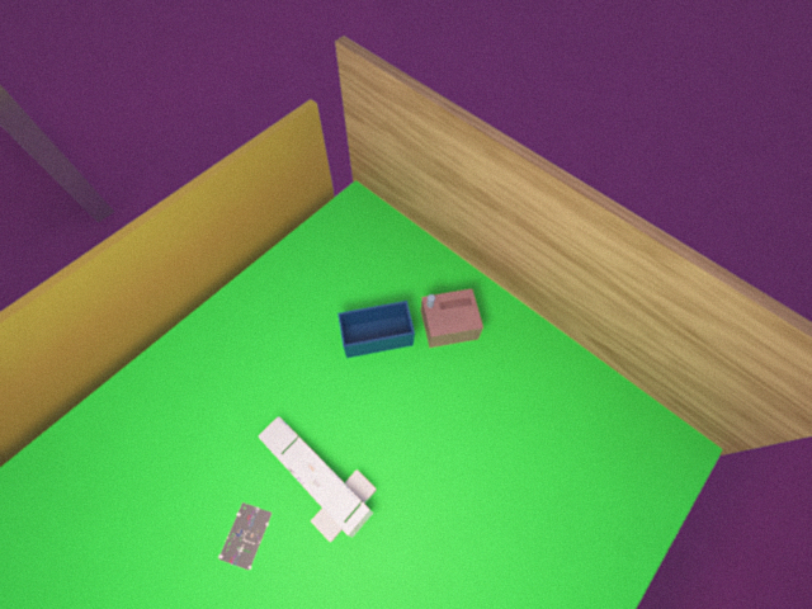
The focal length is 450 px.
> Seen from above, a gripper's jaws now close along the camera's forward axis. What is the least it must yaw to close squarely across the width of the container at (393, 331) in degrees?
12 deg
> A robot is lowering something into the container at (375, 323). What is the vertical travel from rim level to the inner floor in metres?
0.06 metres
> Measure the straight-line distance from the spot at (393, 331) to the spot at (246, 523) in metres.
0.41 metres
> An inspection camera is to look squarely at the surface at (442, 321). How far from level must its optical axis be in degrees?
90 deg
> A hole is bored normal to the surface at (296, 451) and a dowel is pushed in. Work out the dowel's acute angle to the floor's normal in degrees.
12 deg
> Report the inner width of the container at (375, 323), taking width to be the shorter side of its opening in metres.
0.06 metres
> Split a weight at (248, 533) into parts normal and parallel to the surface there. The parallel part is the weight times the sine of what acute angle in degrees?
0 deg
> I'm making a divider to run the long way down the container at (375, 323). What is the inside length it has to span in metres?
0.12 metres
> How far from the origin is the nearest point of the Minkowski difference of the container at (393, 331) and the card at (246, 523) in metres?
0.28 metres
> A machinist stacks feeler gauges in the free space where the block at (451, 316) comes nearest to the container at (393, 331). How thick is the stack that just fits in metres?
0.03 metres
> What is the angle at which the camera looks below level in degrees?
64 deg
